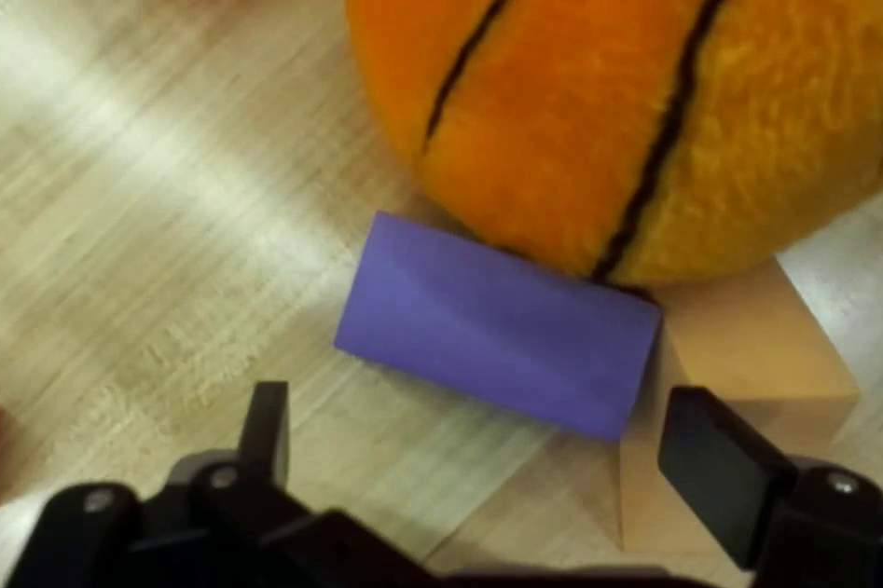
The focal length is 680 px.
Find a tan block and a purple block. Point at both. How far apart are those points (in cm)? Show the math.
Tan block: pixel (752, 345), depth: about 15.9 cm
Purple block: pixel (501, 327), depth: about 17.0 cm
Offset in the image plane: about 5.6 cm
Depth offset = 17.0 - 15.9 = 1.1 cm
Total distance = sqrt(offset in the image plane^2 + depth offset^2) = sqrt(5.6^2 + 1.1^2) = 5.7 cm
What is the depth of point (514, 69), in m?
0.122
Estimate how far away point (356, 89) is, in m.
0.213
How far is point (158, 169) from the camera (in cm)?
21.6
